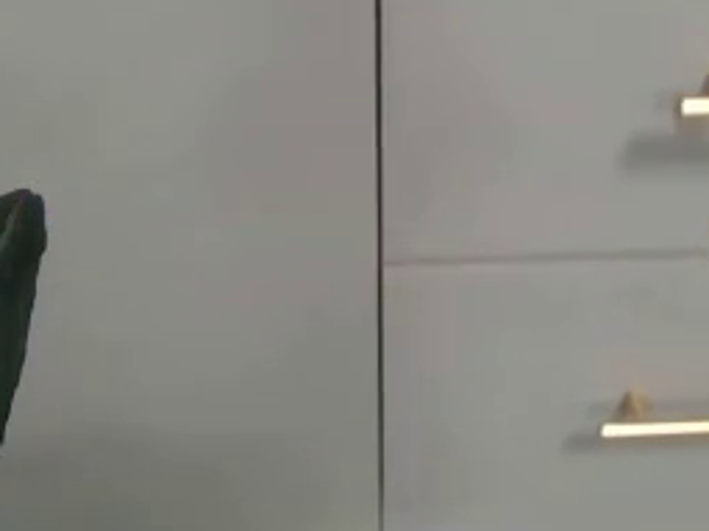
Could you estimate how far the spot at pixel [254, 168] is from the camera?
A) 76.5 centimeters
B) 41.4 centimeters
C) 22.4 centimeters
B

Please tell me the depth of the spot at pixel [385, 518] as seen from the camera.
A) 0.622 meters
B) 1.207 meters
A

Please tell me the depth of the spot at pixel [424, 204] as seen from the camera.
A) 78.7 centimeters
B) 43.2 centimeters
B

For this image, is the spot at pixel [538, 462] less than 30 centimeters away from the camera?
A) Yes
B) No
B

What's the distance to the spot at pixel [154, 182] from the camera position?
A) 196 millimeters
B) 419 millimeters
B

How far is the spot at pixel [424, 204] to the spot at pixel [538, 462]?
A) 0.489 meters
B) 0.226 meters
B

